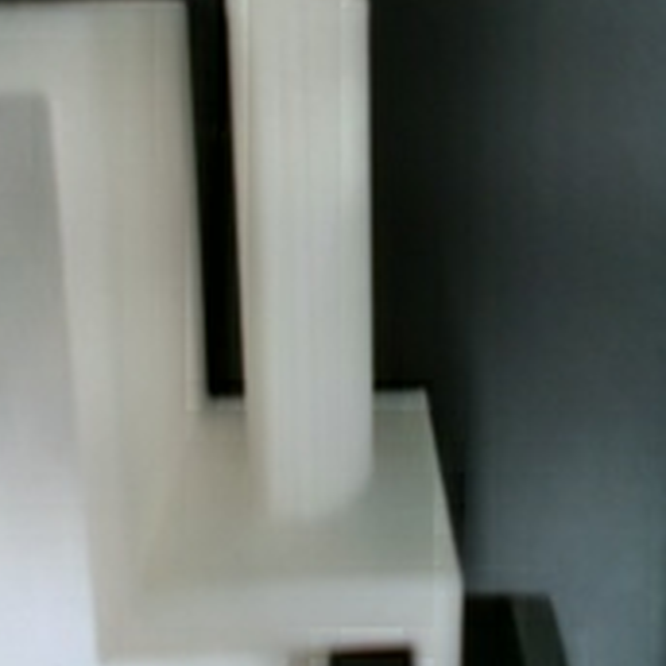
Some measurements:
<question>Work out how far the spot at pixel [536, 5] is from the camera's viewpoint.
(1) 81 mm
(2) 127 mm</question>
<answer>1</answer>
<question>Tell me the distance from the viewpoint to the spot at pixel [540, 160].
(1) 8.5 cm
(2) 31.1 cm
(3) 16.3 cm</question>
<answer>1</answer>
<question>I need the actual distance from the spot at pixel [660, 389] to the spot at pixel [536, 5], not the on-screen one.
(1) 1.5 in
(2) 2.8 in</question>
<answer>1</answer>
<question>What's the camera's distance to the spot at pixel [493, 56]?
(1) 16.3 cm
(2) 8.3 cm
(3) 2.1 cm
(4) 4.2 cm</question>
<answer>2</answer>
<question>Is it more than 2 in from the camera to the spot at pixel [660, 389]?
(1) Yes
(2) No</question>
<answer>1</answer>
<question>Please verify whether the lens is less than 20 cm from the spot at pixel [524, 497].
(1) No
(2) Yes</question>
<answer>2</answer>
